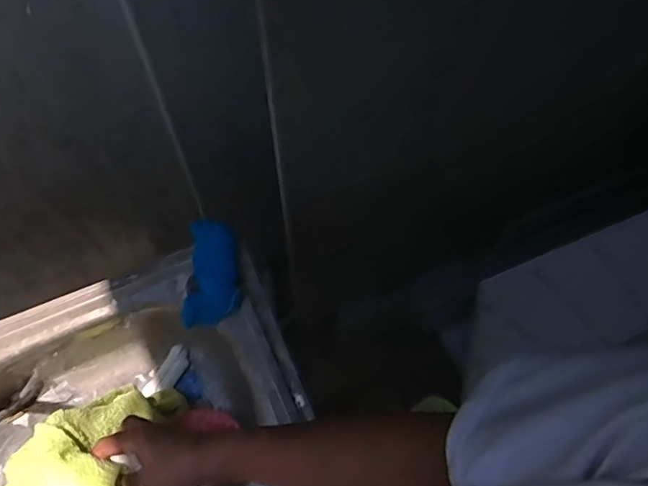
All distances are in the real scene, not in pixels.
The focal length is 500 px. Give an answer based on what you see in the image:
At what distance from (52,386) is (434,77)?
0.762 m

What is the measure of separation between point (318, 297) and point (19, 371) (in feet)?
2.303

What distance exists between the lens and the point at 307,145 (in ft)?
3.655

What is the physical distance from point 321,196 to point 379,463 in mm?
814

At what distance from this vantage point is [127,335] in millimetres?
724

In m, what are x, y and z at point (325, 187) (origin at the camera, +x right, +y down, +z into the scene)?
(0.001, -0.126, 1.153)

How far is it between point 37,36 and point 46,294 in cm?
73.8

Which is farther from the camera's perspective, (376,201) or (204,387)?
(376,201)

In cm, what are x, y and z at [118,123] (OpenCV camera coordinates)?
(-32.0, -18.6, 76.4)

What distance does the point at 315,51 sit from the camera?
100.5cm

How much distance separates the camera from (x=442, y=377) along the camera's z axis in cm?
124.3

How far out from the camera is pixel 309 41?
3.309 ft

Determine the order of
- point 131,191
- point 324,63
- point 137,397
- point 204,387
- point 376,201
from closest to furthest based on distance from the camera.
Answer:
point 137,397 < point 204,387 < point 131,191 < point 324,63 < point 376,201

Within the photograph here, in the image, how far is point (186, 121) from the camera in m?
0.776

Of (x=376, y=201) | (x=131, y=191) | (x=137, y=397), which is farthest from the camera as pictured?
(x=376, y=201)

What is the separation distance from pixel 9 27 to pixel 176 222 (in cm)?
47.6

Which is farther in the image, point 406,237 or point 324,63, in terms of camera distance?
point 406,237

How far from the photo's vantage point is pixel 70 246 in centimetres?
100.0

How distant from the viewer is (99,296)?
2.042ft

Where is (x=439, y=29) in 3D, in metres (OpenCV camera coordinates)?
(0.174, -0.323, 0.778)

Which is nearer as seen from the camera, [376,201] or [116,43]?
[116,43]

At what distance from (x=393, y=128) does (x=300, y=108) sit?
0.207 metres

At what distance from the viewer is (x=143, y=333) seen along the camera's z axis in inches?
28.79
